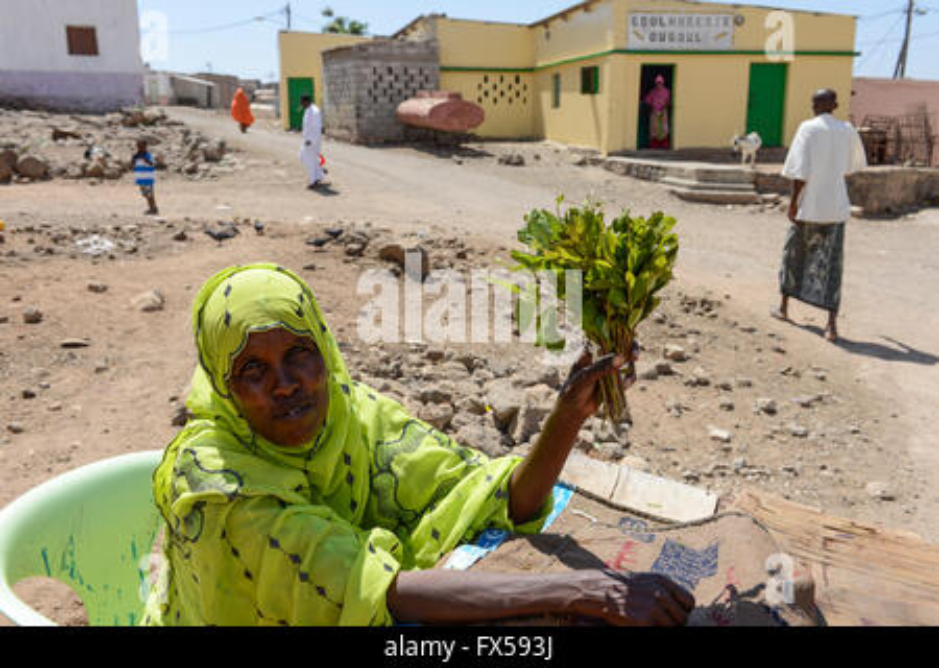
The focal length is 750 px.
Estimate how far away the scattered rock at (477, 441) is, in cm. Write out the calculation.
Endpoints: (457, 428), (508, 449)
Real span ~ 30.0 cm
Span in the image = sqrt((508 - 457)**2 + (449 - 428)**2) = 55 px
Distance from the camera = focal length * real span / span in the image = 750 * 30.0 / 55 = 409.1 cm
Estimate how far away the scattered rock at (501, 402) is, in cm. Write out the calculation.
Endpoints: (503, 378), (503, 426)
Real span ~ 29.4 cm
Span in the image = 426 - 378 = 48 px
Distance from the camera = focal length * real span / span in the image = 750 * 29.4 / 48 = 459.4 cm
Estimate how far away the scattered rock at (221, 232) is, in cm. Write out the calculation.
Endpoints: (208, 236), (236, 225)
Real span ~ 32.9 cm
Span in the image = sqrt((236 - 208)**2 + (236 - 225)**2) = 30 px
Distance from the camera = focal length * real span / span in the image = 750 * 32.9 / 30 = 822.5 cm
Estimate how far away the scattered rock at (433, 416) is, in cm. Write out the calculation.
Endpoints: (417, 413), (454, 413)
Real span ~ 20.8 cm
Span in the image = 454 - 417 = 37 px
Distance from the camera = focal length * real span / span in the image = 750 * 20.8 / 37 = 421.6 cm
